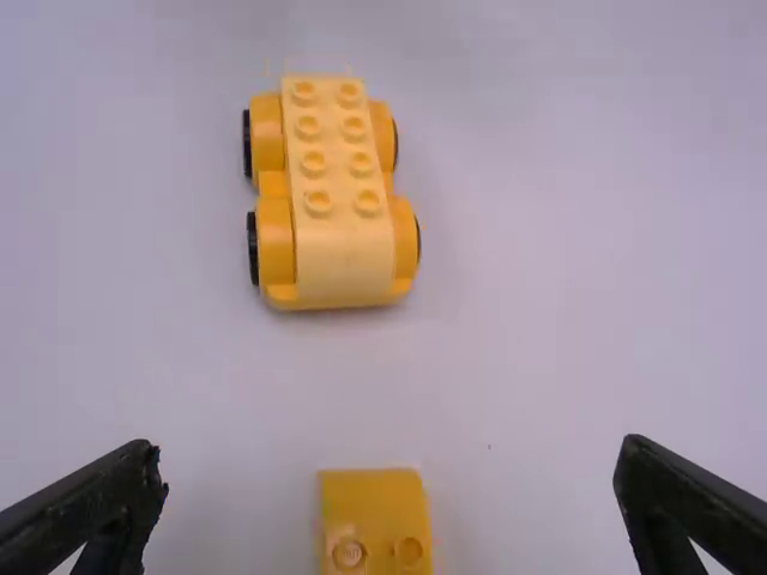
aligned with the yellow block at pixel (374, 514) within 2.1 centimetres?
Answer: No.
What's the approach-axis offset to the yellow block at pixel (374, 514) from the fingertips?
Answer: Still 2.1 centimetres.
